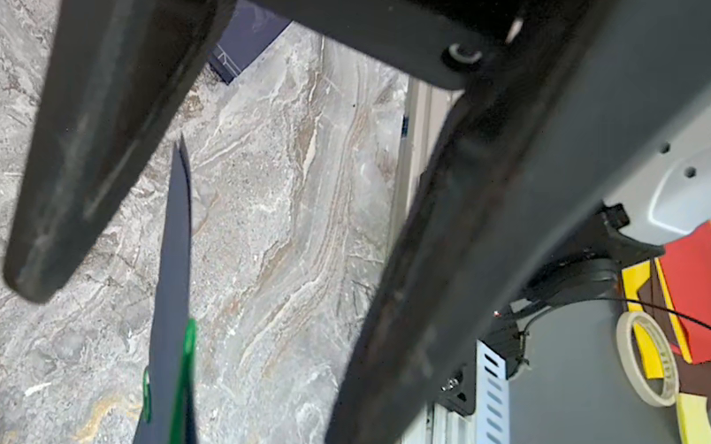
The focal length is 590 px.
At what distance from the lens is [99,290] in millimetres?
289

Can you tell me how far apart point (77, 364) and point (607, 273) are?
0.320m

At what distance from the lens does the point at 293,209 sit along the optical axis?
0.424m

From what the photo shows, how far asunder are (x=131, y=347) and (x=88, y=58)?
0.252m

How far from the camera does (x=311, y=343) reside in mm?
389

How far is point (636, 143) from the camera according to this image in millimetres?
76

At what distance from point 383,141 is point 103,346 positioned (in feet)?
1.066

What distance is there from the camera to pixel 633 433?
25.37 inches

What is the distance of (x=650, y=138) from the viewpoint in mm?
76

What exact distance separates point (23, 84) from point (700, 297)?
78.8 centimetres

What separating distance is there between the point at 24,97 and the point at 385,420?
295 millimetres

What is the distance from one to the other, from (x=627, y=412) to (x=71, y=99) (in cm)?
67.2

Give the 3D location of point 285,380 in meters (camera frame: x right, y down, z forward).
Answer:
(-0.044, 0.090, 0.360)

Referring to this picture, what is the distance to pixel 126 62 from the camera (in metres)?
0.071

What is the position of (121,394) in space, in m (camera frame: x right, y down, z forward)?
(-0.116, 0.081, 0.278)

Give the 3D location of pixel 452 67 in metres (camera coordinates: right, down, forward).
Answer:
(0.016, -0.026, 0.120)

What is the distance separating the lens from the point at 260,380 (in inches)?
13.60

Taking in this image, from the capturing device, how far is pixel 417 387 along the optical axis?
0.086m
